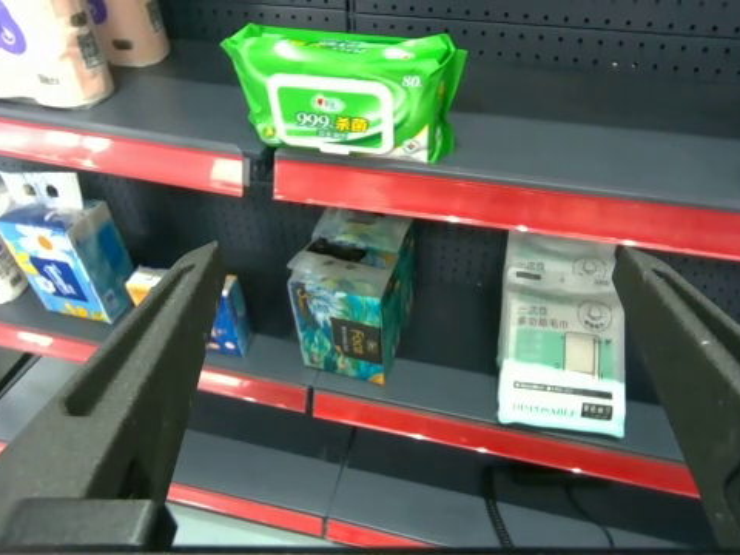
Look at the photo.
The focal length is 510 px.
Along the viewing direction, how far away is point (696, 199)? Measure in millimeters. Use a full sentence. Point (696, 199) has a depth from the camera of 421 mm.
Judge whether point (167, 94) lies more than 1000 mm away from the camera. No.
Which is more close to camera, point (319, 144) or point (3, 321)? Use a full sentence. From the camera's viewpoint, the closer of point (319, 144) and point (3, 321) is point (319, 144).
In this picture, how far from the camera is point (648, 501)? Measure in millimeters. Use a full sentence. The camera sees point (648, 501) at a depth of 970 mm.
